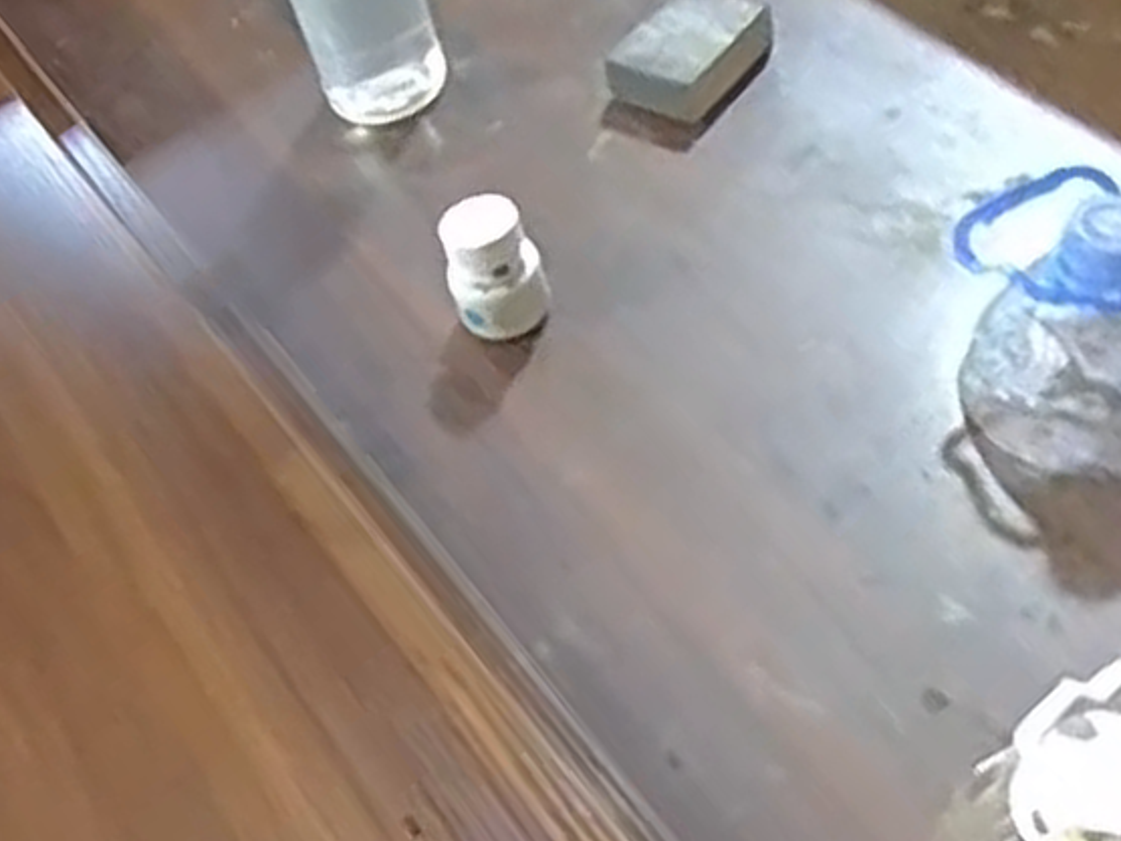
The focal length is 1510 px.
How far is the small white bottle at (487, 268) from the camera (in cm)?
64.8
